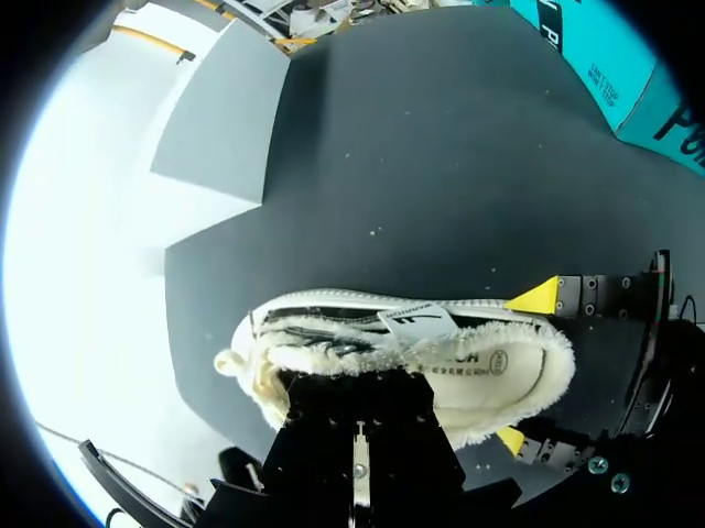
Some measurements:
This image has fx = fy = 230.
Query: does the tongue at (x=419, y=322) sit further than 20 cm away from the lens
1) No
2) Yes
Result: 1)
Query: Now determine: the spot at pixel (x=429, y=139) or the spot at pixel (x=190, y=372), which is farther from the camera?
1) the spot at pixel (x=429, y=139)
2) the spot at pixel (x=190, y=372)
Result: 2)
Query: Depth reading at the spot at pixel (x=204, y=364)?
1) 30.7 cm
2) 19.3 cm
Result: 1)
